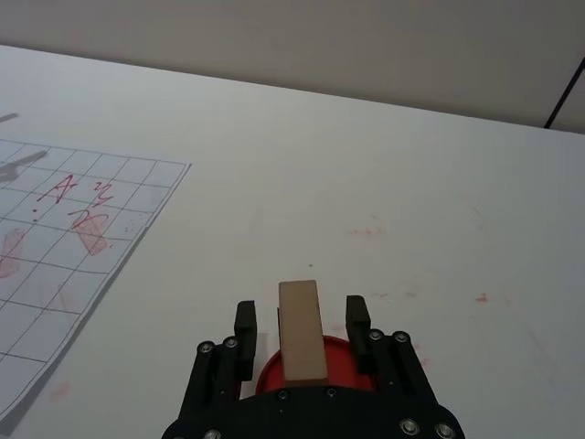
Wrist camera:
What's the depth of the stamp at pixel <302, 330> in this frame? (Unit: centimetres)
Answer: about 15.1 centimeters
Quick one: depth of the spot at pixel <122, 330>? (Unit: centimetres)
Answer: about 19.4 centimeters
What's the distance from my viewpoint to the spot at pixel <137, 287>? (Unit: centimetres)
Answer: about 21.4 centimeters
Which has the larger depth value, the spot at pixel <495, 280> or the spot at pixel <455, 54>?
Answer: the spot at pixel <455, 54>
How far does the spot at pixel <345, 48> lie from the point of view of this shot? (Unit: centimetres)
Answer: about 35.2 centimeters
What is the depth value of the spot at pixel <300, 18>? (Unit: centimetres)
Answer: about 34.3 centimeters
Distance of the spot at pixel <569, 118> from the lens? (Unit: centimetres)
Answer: about 34.2 centimeters
